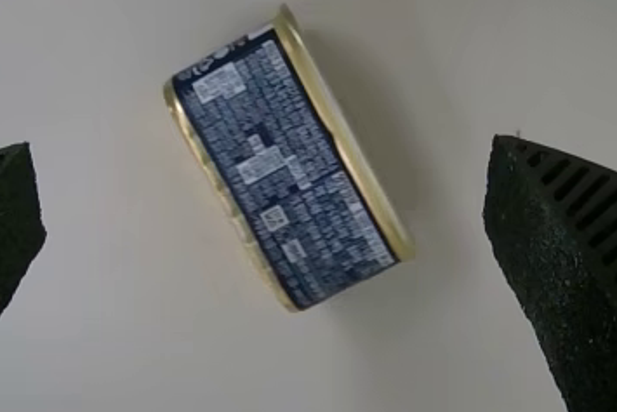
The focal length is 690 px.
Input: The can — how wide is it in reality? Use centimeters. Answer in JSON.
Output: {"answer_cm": 4.9}
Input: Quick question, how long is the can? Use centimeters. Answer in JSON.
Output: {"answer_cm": 9.1}
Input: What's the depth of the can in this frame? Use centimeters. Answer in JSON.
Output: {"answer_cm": 22.6}
